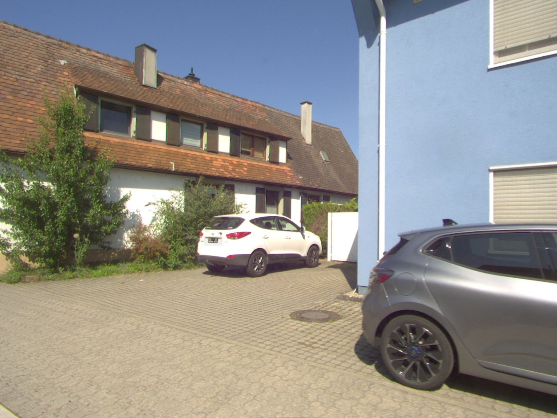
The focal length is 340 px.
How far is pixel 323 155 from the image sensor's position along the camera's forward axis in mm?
19689

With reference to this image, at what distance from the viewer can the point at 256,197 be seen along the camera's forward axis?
1465cm

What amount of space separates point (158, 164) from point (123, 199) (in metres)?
1.70

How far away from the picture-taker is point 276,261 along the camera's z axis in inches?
382

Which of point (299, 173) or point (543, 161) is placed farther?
point (299, 173)

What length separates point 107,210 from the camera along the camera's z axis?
10093mm

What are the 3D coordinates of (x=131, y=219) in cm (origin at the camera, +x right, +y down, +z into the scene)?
(-479, 33, 1143)

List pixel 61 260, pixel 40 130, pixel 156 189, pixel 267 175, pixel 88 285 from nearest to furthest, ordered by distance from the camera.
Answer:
pixel 88 285 < pixel 61 260 < pixel 40 130 < pixel 156 189 < pixel 267 175

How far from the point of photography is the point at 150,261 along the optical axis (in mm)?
10422

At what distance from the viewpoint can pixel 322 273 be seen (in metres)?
9.82

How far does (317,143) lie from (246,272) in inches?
478

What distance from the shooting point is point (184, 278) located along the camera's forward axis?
881 centimetres

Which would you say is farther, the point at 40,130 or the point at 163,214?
the point at 163,214

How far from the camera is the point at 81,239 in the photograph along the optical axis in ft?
31.3

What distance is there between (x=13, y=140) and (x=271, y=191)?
909 centimetres

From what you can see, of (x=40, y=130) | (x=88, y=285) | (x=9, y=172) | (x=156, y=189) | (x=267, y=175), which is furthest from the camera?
(x=267, y=175)

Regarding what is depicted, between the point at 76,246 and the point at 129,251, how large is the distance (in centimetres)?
174

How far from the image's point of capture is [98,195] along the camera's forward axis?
9398mm

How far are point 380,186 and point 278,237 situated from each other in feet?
13.5

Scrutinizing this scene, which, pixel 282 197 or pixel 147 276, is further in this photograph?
pixel 282 197

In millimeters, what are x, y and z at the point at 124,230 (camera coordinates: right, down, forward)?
(-4960, 660, 11257)

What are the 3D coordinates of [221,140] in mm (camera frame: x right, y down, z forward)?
(-2358, -2744, 14517)

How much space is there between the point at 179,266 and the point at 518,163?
9001 mm
